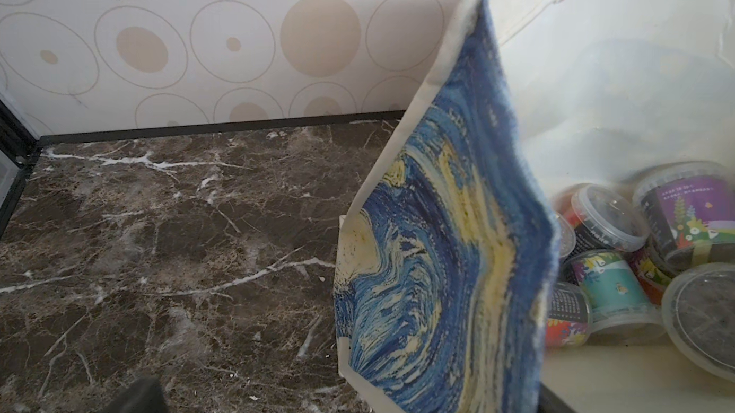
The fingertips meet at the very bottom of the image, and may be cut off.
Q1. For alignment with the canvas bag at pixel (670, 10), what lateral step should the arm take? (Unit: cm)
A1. 21.8 cm to the right, approximately.

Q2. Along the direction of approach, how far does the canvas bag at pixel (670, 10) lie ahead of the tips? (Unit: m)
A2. The canvas bag at pixel (670, 10): 0.194 m.

